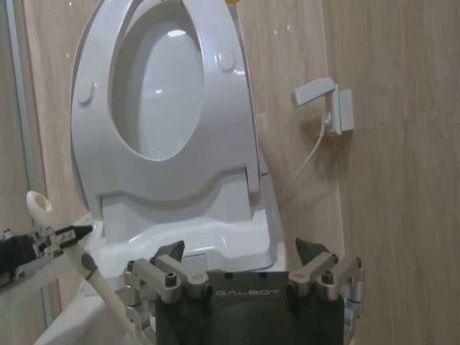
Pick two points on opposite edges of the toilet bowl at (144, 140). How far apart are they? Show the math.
Real size ≈ 37.0 cm
Opposite edges: (73, 150), (255, 127)
Size in the image = √((255 - 73)² + (150 - 127)²) = 183 px
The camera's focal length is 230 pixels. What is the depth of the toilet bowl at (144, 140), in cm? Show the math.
Depth = focal length × real size / size in the image = 230 × 37.0 / 183 = 46.5 cm
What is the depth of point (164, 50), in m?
0.560
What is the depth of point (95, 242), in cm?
51.8
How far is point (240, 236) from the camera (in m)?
0.415
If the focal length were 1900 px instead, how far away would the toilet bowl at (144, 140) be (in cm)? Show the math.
Depth = focal length × real size / size in the image = 1900 × 37.0 / 183 = 384.2 cm
